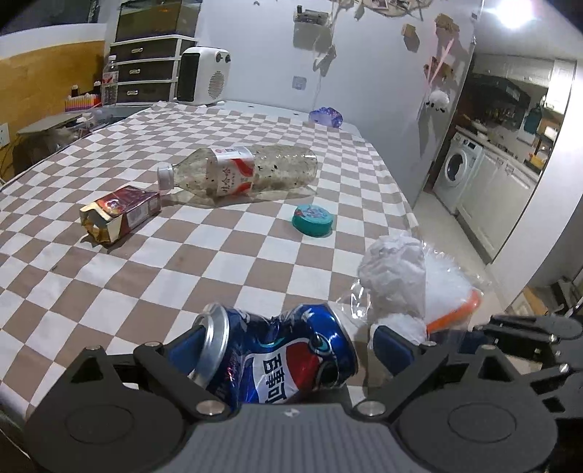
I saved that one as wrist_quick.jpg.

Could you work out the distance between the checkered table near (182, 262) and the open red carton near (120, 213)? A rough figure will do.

9 centimetres

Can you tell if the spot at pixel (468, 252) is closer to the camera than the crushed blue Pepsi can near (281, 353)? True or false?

false

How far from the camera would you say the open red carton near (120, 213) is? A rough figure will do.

24 centimetres

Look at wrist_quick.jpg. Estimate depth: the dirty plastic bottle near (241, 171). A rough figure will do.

34 centimetres

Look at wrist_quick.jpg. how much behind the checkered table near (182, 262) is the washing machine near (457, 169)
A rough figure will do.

223 centimetres

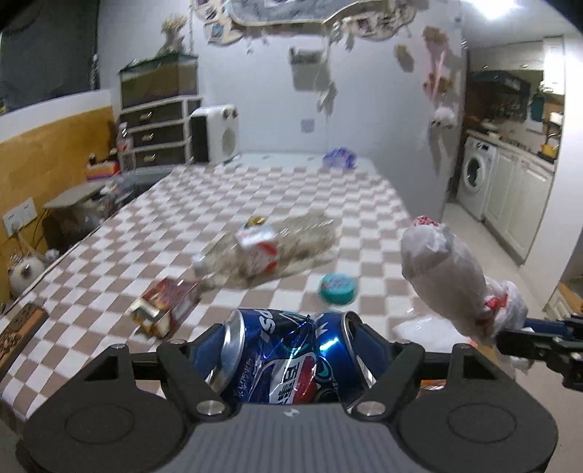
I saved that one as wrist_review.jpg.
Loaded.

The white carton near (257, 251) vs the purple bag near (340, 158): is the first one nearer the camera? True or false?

true

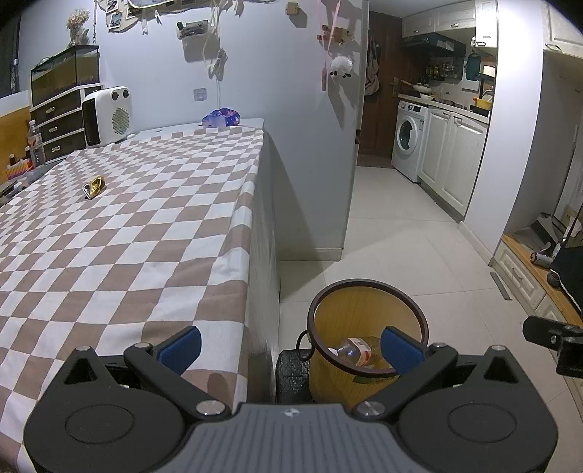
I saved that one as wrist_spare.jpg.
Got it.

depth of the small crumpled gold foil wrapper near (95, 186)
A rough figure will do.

41 centimetres

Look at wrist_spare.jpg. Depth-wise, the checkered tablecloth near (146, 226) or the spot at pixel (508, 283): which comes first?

the checkered tablecloth near (146, 226)

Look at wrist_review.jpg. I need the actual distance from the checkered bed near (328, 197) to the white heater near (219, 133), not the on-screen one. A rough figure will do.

52 centimetres

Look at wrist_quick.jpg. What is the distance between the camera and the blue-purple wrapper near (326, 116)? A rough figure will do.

81 centimetres

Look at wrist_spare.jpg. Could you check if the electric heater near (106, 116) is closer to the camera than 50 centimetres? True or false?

false

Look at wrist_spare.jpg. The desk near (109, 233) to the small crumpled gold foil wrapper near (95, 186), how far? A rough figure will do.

21 centimetres

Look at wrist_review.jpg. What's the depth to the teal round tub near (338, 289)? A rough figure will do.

36 centimetres

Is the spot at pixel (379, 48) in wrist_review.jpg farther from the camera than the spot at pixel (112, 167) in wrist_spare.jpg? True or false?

true

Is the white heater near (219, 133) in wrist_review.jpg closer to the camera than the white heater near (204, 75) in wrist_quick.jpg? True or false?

false

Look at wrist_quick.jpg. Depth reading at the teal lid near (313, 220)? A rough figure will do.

32 centimetres

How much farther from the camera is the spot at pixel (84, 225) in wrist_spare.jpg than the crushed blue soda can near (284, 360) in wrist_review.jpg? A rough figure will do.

20 centimetres

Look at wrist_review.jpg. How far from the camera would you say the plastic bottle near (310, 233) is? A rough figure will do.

42 centimetres

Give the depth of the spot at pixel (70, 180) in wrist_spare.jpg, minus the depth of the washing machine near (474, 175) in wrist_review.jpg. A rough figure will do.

-190 centimetres

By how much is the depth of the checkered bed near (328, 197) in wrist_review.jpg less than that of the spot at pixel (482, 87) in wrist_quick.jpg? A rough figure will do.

145 centimetres

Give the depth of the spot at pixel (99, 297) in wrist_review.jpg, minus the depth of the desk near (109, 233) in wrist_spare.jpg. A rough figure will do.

6 centimetres

